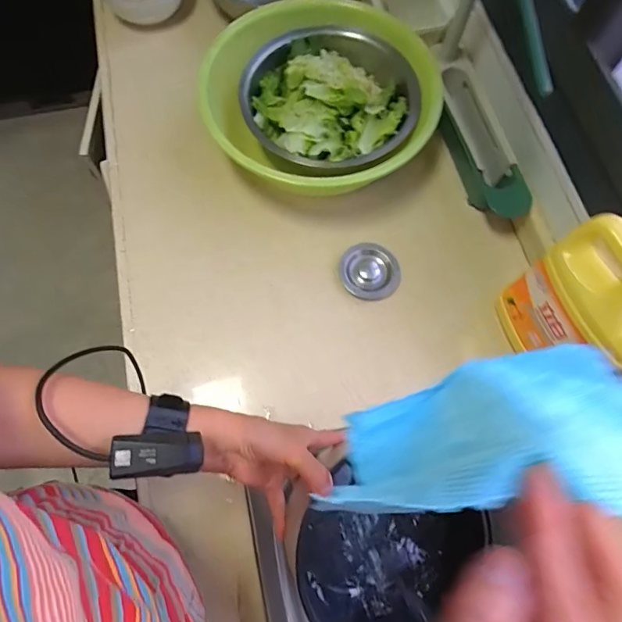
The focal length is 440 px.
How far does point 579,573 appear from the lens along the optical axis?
162 millimetres

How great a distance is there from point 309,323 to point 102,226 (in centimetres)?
126.9

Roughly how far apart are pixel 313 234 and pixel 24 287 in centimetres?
141.4

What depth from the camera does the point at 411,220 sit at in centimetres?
68.0

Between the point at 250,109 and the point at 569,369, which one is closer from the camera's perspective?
the point at 569,369

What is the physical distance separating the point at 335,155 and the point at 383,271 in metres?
0.175

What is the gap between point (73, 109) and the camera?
1595 mm

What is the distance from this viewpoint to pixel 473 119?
0.713 meters

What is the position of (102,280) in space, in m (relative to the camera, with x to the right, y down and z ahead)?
(-0.770, -0.111, 1.638)

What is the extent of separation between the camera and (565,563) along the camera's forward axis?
16.4 cm

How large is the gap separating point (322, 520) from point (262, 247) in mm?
377

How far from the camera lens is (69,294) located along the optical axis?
64.55 inches

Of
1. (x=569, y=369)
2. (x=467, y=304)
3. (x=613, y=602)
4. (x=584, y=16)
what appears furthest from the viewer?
(x=467, y=304)

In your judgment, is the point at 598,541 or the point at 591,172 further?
the point at 591,172

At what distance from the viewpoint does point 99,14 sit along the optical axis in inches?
29.25

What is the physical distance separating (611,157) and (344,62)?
41.7 cm

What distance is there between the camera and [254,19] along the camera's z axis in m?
0.689

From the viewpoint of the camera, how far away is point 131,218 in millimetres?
661

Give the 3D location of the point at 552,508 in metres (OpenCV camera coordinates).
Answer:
(0.096, 0.078, 0.175)

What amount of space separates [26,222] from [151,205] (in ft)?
4.159

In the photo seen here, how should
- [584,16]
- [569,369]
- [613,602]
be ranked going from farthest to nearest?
[584,16], [569,369], [613,602]

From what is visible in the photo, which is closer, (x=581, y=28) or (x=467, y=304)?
(x=581, y=28)

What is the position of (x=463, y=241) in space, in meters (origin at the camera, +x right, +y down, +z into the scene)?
(0.230, -0.104, 0.665)
